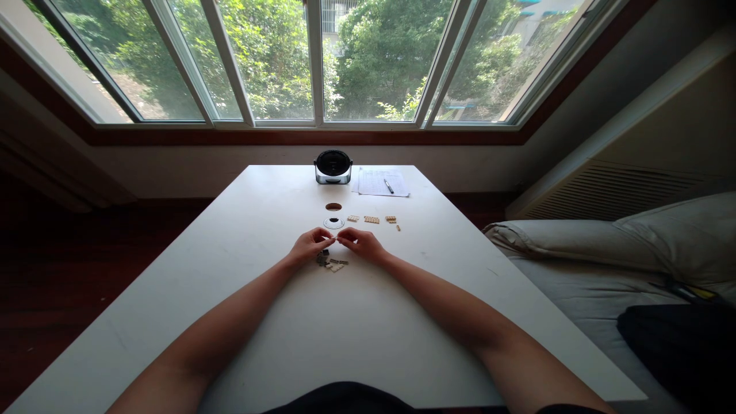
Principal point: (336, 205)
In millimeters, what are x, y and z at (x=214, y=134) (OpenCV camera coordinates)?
(-881, -682, 1298)

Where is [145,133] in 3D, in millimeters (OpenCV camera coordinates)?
(-1321, -668, 1237)

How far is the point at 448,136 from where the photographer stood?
1.415 m

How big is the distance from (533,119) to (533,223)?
1.152 meters

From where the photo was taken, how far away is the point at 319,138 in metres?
1.421

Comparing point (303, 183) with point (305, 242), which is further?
point (303, 183)

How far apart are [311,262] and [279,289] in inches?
4.13

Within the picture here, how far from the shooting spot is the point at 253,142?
4.659 feet

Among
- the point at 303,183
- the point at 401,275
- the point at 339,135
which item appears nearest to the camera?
the point at 401,275

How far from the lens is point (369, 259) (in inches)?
16.87

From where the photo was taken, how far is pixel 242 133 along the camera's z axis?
1.296 meters

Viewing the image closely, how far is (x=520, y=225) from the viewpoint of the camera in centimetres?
93.7

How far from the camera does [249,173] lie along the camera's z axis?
0.933 m

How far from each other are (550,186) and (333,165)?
1.888 m

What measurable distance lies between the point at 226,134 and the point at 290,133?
1.518 feet

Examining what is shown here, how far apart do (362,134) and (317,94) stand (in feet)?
1.508

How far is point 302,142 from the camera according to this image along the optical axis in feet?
4.830

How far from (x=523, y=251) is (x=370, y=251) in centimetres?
103.0

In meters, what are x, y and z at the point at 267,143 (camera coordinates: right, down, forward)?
(-0.554, -0.672, 1.446)

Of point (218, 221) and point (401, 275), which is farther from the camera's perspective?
point (218, 221)

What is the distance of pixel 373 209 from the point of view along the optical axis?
64.8 centimetres

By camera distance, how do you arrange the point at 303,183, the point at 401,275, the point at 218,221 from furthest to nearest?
the point at 303,183, the point at 218,221, the point at 401,275

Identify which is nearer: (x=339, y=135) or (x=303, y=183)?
(x=303, y=183)
